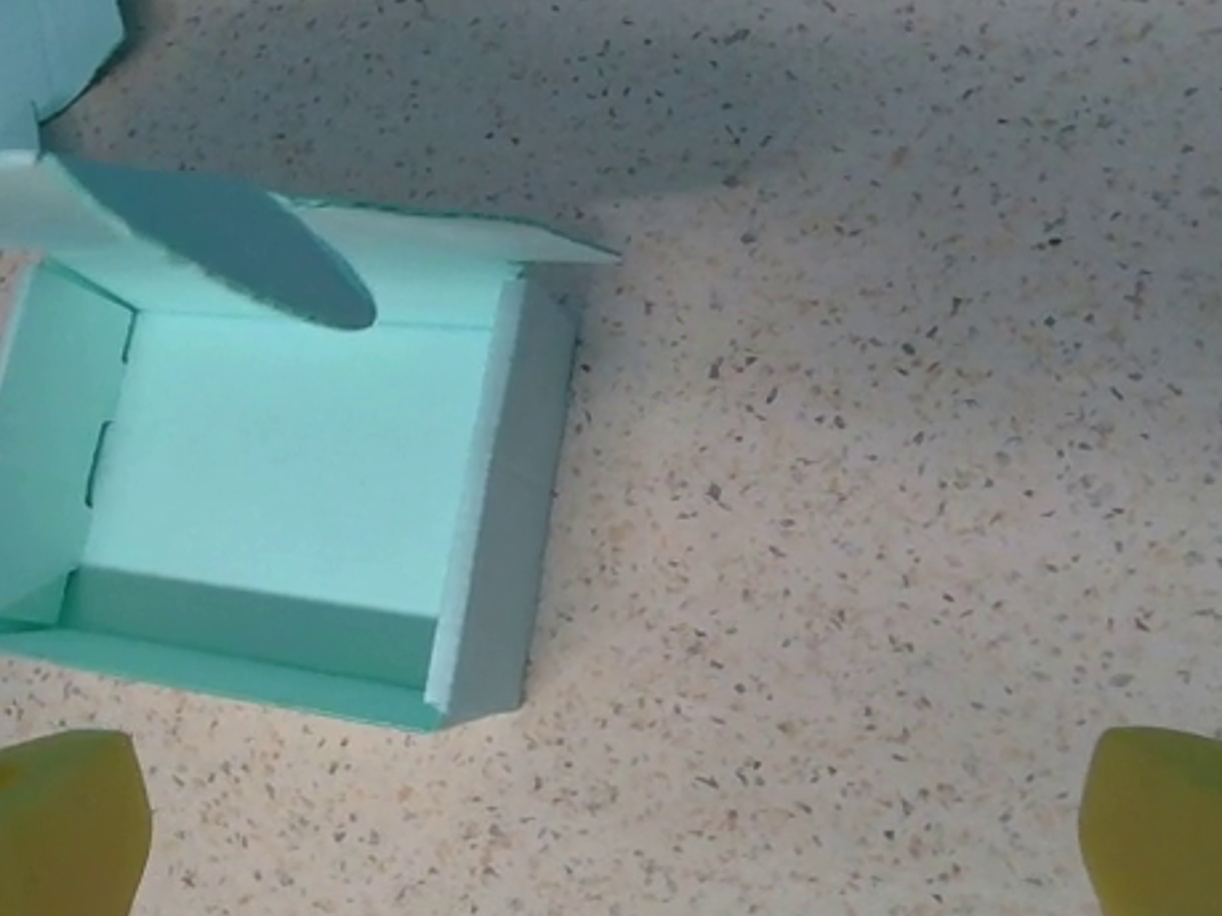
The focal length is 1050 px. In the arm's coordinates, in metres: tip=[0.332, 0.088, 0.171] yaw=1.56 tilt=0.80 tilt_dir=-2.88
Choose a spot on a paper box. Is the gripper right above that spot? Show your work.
Paper box: at (262, 464)
Where the gripper would land: (797, 742)
Offset right in the picture ≈ -0.147 m
Offset up in the picture ≈ 0.076 m
Picture right, in the arm's axes = (cos(yaw), sin(yaw)) = (cos(1.56), sin(1.56)) = (0.011, 1.000)
Picture up, in the arm's axes = (-sin(yaw), cos(yaw)) = (-1.000, 0.011)
Move = offset right * picture right + offset up * picture up = -0.147 * (0.011, 1.000) + 0.076 * (-1.000, 0.011) = (-0.078, -0.146) m
Target = tip + move = (0.332, 0.088) + (-0.078, -0.146) = (0.254, -0.058) m
Length of the move = sqrt((-0.078)^2 + (-0.146)^2) = 0.166 m
Lined up (within 0.02 m)? 0.166 >= 0.02, so no
